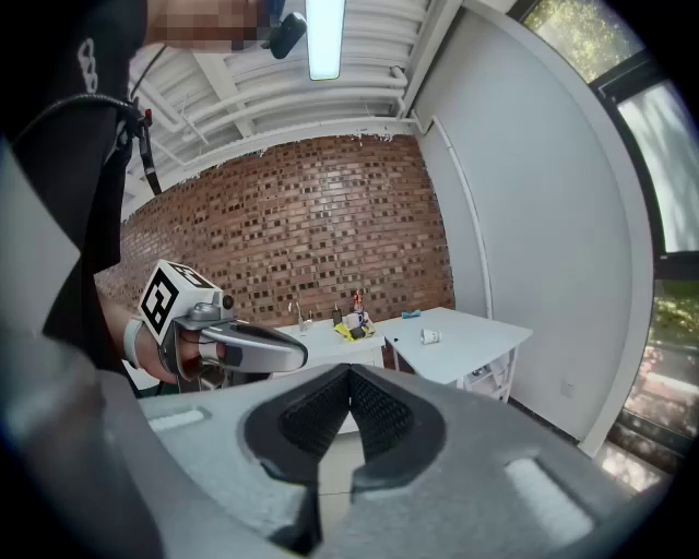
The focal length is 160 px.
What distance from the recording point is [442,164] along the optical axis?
1.14 m

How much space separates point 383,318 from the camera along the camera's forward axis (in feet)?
4.37

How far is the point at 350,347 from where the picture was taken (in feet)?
2.65

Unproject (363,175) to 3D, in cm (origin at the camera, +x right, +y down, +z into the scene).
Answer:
(10.8, -91.4, 129.9)

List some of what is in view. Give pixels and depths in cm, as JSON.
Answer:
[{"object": "cup", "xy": [429, 336], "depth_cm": 71.0}]

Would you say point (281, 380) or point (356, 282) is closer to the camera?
point (281, 380)

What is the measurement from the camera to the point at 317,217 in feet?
4.17

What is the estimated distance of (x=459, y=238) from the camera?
1.20m

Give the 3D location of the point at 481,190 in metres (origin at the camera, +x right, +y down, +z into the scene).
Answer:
(0.881, -0.608, 0.870)

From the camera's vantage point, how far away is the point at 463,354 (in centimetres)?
56.0

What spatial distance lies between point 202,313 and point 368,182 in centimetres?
148.6

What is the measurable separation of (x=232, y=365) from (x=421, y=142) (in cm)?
205.1

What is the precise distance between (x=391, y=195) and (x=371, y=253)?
54.9 centimetres

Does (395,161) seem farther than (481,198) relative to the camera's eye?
Yes

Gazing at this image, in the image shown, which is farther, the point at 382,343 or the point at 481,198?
the point at 481,198

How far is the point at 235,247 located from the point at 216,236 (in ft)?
0.75

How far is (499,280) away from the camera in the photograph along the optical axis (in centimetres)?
87.4

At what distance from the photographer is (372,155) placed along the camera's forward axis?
51.40 inches
